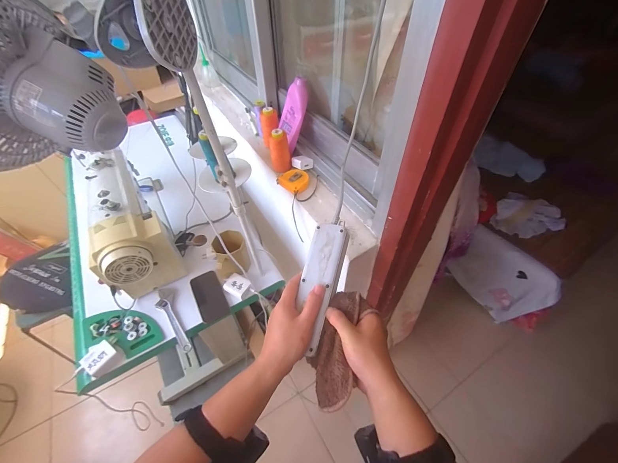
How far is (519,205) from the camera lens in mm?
1264

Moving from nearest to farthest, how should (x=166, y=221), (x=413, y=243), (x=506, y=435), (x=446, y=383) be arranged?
(x=413, y=243) → (x=166, y=221) → (x=506, y=435) → (x=446, y=383)

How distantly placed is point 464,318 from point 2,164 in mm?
1679

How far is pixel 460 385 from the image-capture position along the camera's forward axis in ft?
4.083

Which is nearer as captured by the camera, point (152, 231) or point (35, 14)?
point (35, 14)

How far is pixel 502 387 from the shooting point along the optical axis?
1.163 metres

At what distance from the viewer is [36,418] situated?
1.268 metres

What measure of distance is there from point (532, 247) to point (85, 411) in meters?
2.100

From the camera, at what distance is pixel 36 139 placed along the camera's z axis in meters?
0.368

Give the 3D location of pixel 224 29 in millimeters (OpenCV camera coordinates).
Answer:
(-344, -826, 1117)

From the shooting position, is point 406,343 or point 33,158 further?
point 406,343

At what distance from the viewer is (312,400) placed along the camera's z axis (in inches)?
48.61

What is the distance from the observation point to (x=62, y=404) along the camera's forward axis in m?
1.235

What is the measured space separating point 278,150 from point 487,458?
1.395 m

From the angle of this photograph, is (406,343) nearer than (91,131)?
No

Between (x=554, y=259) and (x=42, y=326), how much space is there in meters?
2.500

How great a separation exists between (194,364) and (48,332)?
0.856m

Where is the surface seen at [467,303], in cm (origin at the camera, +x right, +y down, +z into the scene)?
(84.8, 38.7, 146.8)

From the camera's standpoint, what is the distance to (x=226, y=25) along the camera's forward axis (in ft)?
3.665

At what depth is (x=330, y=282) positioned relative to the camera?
0.406 m

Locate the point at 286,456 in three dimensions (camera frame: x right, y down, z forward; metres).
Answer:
(-0.097, 0.956, 1.165)

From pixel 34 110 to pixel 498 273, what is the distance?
1.623m

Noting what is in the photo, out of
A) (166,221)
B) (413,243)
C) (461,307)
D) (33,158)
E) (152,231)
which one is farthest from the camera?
(461,307)
